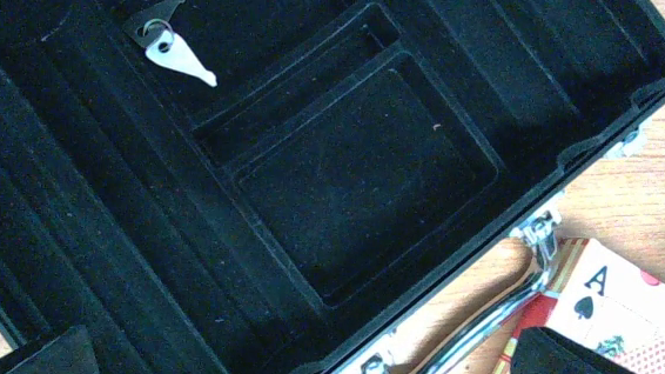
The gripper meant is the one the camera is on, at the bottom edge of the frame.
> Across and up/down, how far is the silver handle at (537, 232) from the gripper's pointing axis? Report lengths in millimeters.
Right 99 millimeters / down 26 millimeters
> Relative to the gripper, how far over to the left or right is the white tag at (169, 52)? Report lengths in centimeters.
Left 6.0 centimeters
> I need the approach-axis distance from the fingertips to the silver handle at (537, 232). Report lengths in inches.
About 3.8 inches
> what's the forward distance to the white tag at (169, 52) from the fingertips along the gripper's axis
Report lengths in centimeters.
About 13.9 centimeters
